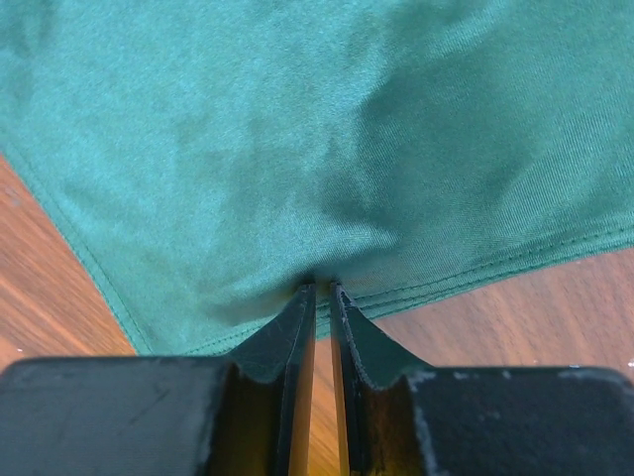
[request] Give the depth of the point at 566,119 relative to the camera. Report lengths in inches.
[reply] around 4 in
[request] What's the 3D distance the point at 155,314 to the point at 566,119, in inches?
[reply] around 7 in
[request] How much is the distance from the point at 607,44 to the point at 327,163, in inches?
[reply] around 3 in
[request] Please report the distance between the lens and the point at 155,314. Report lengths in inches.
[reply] around 7 in
